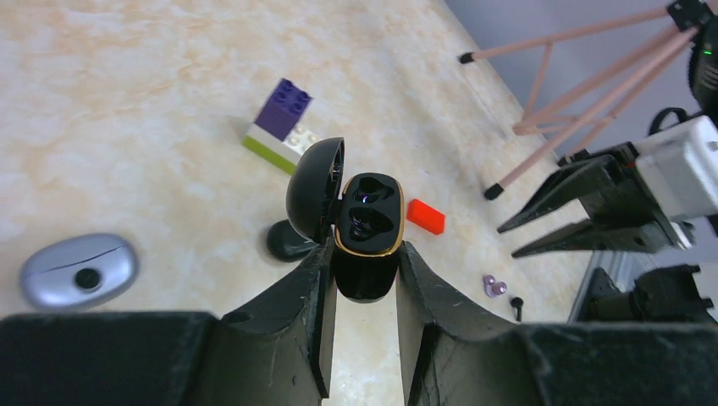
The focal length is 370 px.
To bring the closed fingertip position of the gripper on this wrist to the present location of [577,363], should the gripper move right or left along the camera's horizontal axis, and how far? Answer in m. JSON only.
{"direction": "right", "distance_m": 0.019}

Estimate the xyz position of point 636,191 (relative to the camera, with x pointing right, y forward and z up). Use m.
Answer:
(0.185, 0.247, 0.008)

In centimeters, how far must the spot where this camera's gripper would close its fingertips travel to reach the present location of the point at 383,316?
24.4

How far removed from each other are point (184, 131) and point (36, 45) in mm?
126

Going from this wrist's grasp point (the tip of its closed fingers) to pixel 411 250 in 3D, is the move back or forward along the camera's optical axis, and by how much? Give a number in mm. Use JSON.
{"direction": "back", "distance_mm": 22}

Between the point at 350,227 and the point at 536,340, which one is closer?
the point at 536,340

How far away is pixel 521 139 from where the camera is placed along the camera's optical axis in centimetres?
69.0

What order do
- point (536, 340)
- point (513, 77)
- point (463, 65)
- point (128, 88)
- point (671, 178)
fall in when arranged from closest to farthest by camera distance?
point (536, 340)
point (671, 178)
point (128, 88)
point (463, 65)
point (513, 77)

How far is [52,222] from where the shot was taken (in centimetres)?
25.6

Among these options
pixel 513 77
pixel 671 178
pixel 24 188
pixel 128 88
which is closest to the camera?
pixel 671 178

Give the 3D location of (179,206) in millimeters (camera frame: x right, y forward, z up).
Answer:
(-157, 307, -3)

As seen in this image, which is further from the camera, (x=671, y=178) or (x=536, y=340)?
(x=671, y=178)

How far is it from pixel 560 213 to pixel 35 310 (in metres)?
0.709

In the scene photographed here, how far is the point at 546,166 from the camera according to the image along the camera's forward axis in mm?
703

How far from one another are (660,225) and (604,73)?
1.200 ft

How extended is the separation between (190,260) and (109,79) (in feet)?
0.578

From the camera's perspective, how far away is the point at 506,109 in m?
0.707

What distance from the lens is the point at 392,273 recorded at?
120 mm

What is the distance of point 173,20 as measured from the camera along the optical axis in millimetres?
376

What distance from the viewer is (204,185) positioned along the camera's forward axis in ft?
1.067

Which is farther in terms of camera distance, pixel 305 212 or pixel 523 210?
pixel 523 210

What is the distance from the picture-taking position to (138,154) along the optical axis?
30.5 centimetres

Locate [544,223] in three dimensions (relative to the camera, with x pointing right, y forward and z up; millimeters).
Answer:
(305, 617, -35)

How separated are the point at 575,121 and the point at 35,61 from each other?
582 mm

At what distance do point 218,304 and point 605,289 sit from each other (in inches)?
24.51

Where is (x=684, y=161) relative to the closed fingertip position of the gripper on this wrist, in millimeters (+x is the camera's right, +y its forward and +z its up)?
(167, 40, 41)

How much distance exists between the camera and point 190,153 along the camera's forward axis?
33.0 cm
